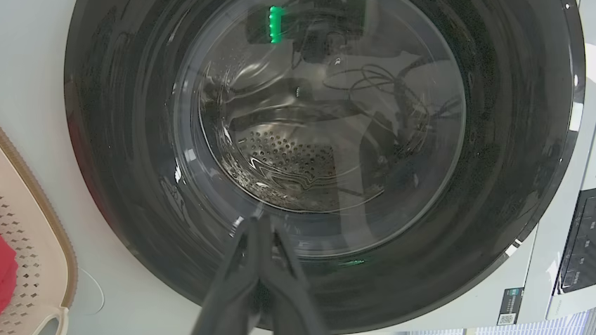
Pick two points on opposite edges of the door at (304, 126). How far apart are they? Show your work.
Physical size ≈ 45.6 cm
Edge pixels: (69, 126), (571, 126)
Apparent size = 571 − 69 = 502 px
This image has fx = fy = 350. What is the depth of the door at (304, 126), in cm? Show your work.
Distance = focal length × physical size / apparent size = 350 × 45.6 / 502 = 31.8 cm
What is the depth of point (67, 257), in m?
0.423
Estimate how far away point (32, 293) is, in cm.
40.5
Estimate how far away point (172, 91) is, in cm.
34.4
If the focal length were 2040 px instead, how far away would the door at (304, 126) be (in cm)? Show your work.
Distance = focal length × physical size / apparent size = 2040 × 45.6 / 502 = 185.3 cm
